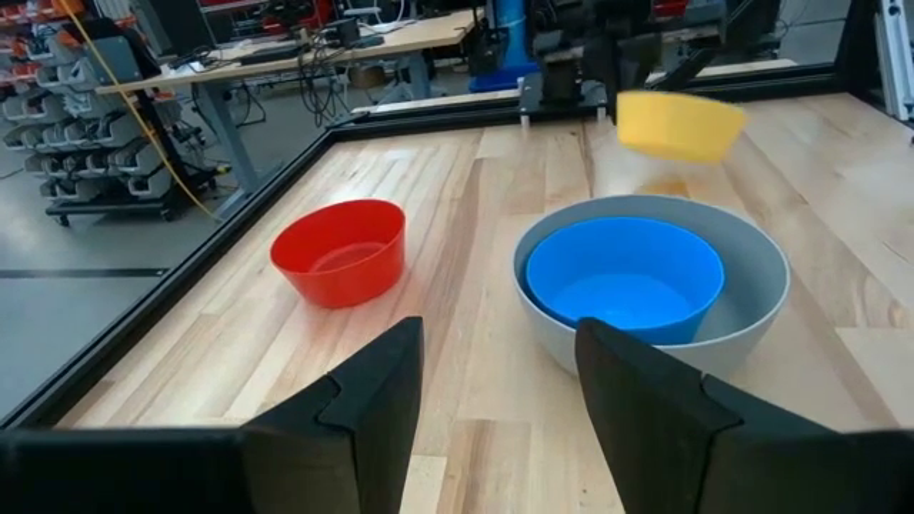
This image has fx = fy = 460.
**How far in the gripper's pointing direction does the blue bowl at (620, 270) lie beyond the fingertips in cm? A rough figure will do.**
Around 23 centimeters.

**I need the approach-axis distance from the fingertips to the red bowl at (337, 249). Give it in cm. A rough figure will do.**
Around 33 centimeters.

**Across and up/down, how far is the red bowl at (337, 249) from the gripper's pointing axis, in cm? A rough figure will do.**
Left: 13 centimeters; down: 9 centimeters.

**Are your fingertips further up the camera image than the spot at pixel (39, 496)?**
Yes.

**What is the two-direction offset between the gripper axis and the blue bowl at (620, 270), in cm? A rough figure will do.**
Right: 11 centimeters; down: 7 centimeters.

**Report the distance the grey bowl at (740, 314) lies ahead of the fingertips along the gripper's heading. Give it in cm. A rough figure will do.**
Around 16 centimeters.

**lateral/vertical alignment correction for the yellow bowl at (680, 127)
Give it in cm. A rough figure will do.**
Right: 19 centimeters; up: 3 centimeters.

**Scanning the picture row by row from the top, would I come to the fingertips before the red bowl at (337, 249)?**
No.

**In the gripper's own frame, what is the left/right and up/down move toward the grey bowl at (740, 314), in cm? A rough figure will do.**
Right: 16 centimeters; down: 7 centimeters.

